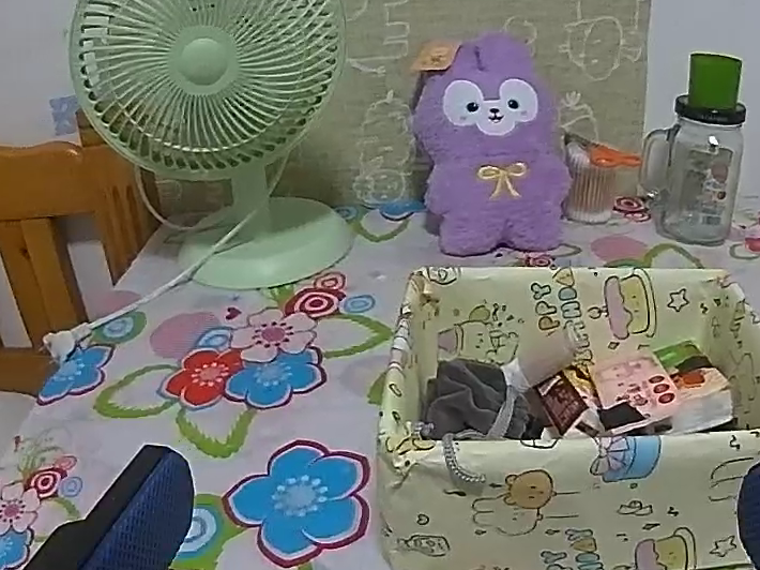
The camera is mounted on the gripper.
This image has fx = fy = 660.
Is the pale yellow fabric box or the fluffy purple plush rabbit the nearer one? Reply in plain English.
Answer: That would be the pale yellow fabric box.
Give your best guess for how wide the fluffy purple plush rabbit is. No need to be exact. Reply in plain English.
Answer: Probably around 13cm.
